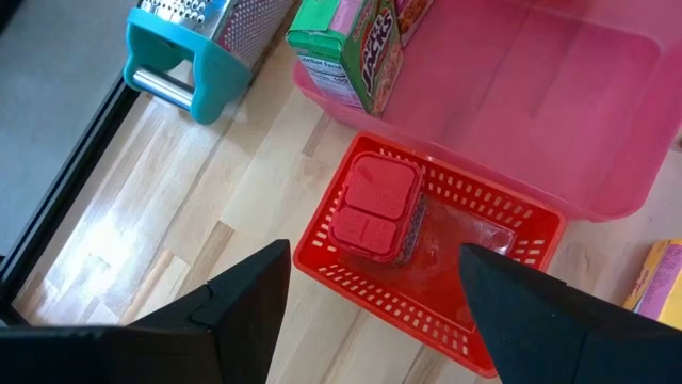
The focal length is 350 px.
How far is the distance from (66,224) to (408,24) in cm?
42.6

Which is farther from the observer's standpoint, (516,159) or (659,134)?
(516,159)

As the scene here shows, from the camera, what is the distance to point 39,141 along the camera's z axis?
5.398 feet

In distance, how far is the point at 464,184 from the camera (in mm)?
242

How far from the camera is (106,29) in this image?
1.691 m

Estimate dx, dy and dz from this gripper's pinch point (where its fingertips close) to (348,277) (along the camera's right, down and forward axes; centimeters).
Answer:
(-0.6, 4.4, 15.5)

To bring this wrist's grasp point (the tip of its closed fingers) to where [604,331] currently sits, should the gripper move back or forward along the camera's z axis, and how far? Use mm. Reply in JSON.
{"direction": "back", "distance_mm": 53}

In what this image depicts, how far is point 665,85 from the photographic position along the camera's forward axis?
0.242 m

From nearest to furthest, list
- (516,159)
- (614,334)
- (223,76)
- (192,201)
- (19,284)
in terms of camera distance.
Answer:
(614,334), (516,159), (223,76), (192,201), (19,284)

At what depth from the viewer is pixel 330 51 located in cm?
21.0

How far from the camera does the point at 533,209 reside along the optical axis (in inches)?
8.71

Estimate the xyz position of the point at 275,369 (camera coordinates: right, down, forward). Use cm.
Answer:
(-5.9, 14.9, 29.4)

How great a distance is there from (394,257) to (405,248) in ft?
0.139

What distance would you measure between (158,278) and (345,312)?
195 millimetres

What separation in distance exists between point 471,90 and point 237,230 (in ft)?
0.827

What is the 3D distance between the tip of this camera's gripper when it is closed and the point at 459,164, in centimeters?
15.1

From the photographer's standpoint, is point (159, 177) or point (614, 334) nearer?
point (614, 334)

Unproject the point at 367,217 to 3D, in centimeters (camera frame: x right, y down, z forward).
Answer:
(1.4, 1.3, 21.6)

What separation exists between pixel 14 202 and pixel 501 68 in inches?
83.96

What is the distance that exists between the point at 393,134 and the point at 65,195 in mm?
381

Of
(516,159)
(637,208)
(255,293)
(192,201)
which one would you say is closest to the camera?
(255,293)

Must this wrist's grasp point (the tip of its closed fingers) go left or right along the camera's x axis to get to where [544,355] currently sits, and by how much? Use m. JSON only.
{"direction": "right", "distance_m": 0.030}

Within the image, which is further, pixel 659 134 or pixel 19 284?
pixel 19 284

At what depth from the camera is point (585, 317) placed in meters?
0.061

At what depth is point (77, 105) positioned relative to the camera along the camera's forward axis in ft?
5.322

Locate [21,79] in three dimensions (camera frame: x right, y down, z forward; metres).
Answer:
(-1.669, -0.602, 1.773)

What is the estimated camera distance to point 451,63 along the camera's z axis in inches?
12.42
